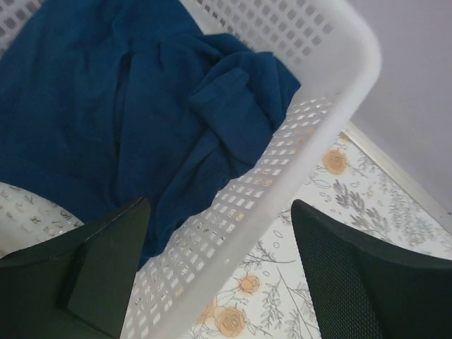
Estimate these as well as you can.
Suppose another picture is butted against this photo's right edge. Is the navy cloth seen at (126, 105) nearer that shared border than the opposite edge?

No.

Cropping away the half of the image without the part of the navy cloth seen at (126, 105), which half would be kept, right or left?

Left.

